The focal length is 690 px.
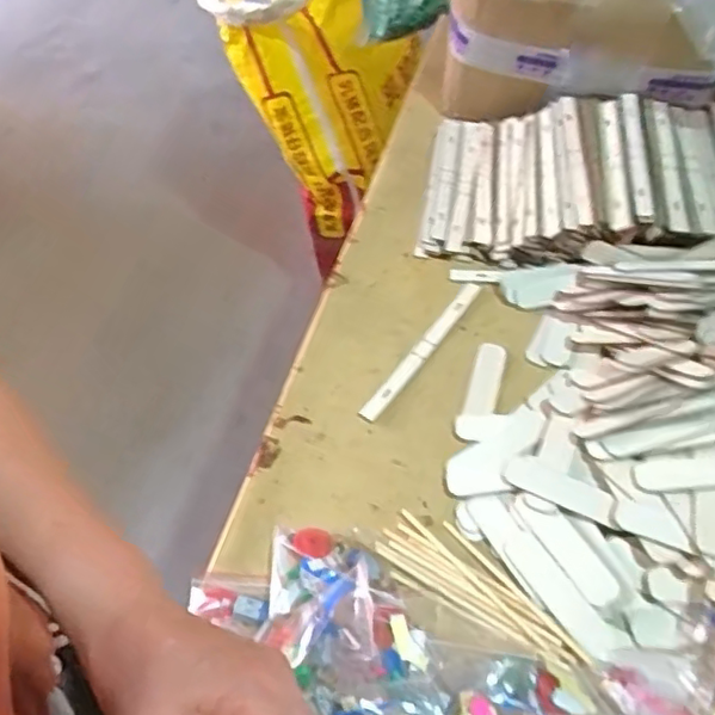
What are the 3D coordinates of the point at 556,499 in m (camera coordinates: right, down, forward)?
(0.163, 0.116, 0.572)

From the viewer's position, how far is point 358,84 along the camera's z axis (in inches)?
47.20

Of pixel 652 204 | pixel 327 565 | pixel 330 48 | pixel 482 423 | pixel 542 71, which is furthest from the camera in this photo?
pixel 330 48

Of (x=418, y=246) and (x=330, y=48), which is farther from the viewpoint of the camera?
(x=330, y=48)

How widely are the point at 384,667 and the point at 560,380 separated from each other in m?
0.30

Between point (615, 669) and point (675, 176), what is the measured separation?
47.7cm

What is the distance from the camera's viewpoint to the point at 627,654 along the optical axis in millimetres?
523

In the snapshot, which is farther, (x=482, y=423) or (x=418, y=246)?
(x=418, y=246)

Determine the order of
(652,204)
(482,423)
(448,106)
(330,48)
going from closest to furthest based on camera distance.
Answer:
(482,423) < (652,204) < (448,106) < (330,48)

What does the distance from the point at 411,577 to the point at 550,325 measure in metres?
0.29

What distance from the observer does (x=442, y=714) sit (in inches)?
18.90

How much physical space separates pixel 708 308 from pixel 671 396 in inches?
3.85

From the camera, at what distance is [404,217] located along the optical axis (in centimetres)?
77.9

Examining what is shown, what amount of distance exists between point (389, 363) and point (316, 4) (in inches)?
25.70

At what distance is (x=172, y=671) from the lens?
28.4 centimetres

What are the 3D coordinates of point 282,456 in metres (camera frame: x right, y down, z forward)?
(-0.068, 0.089, 0.622)

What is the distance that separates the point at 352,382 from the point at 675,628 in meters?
0.33

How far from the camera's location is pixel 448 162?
0.80 m

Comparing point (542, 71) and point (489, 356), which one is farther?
point (542, 71)

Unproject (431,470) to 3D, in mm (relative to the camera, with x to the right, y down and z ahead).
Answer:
(65, 100, 611)

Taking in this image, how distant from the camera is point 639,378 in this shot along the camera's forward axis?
24.32 inches

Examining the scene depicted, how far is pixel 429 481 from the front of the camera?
23.88 inches

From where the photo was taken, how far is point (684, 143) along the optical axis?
29.25 inches
